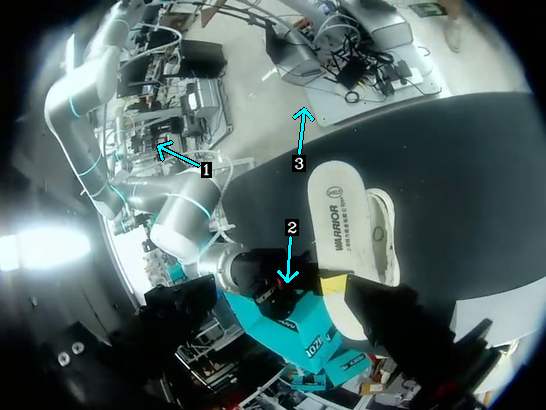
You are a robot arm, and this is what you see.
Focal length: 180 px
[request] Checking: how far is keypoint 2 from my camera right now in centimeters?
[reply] Estimated at 22.4 cm.
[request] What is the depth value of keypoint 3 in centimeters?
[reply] Looks like 105.5 cm.
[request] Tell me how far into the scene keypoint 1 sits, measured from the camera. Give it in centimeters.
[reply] Looks like 265.8 cm.
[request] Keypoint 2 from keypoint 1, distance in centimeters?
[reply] It's about 356.3 cm.
